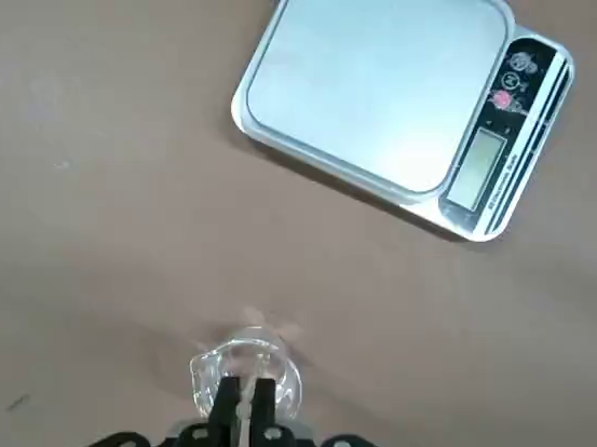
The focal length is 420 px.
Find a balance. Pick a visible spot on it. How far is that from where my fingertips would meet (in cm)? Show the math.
Where the fingertips would meet: at (249, 401), depth ≈ 15.6 cm
Balance: at (424, 102), depth ≈ 26.5 cm
Forward = object depth - fingertip depth = 26.5 - 15.6 = 10.9 cm
Right of the fingertips ≈ 10.6 cm
Down from the fingertips ≈ -15.5 cm
Distance = √(forward² + right² + down²) = √(10.9² + 10.6² + (-15.5)²) = 21.7 cm
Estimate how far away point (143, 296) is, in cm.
29.8
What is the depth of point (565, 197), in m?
0.298
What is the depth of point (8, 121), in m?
0.299
